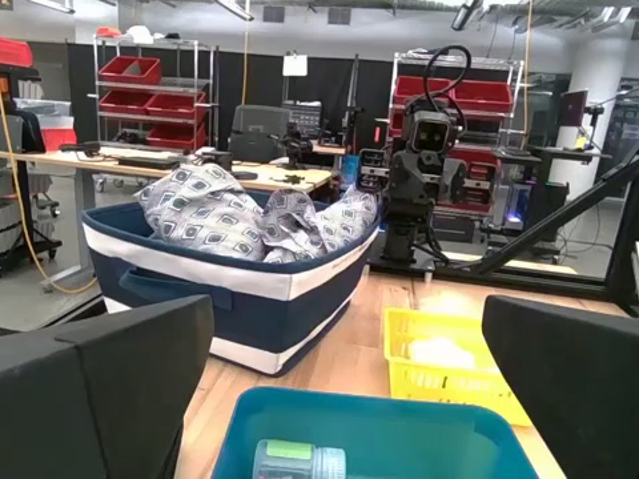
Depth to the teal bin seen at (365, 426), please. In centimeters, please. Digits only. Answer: 30.5
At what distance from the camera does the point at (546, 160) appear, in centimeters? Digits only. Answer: 349.7
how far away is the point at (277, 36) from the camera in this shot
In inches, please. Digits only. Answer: 163.6
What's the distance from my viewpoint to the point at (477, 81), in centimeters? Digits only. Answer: 356.0
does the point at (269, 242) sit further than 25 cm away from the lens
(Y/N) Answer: Y
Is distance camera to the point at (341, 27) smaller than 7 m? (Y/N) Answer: Y
